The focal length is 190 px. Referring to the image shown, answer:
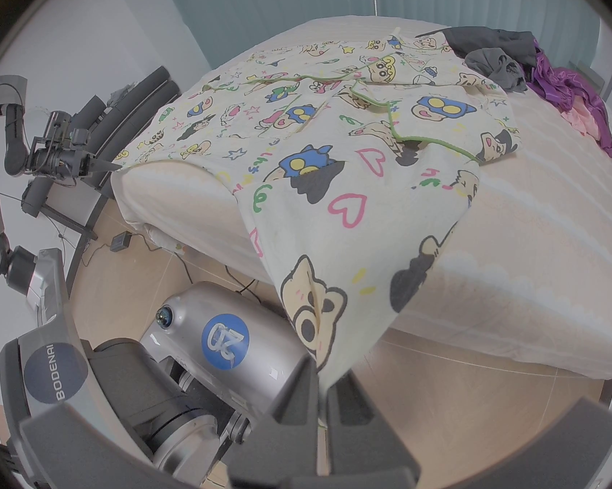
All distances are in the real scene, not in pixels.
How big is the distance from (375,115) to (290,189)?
4.85 inches

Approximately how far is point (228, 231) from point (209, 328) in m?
0.216

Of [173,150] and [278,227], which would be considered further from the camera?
[173,150]

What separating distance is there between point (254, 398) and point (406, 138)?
37.3cm

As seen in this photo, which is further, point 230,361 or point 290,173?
point 230,361

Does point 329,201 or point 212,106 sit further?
point 212,106

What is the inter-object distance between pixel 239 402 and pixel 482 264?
367mm

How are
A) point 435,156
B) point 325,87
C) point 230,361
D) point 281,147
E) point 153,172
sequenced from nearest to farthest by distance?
1. point 435,156
2. point 281,147
3. point 325,87
4. point 153,172
5. point 230,361

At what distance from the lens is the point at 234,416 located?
0.843 feet

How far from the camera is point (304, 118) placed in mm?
172

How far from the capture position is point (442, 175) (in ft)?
0.308

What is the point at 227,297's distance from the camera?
0.342 m

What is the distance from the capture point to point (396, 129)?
124 mm

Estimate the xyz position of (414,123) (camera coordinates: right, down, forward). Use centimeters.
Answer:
(8.7, -10.1, 12.4)

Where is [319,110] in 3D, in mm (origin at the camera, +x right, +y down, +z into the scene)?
(12, -138, 169)

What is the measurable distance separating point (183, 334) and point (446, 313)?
0.411m

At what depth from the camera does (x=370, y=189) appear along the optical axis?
10.2 centimetres

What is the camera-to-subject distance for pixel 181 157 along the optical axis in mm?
206

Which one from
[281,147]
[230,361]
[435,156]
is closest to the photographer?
[435,156]

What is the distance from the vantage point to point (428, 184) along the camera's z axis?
9.5 centimetres

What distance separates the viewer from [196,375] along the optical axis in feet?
0.901

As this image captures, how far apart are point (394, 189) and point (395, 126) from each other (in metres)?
0.069

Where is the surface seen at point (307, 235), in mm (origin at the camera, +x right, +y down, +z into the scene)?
(1, -5, 99)
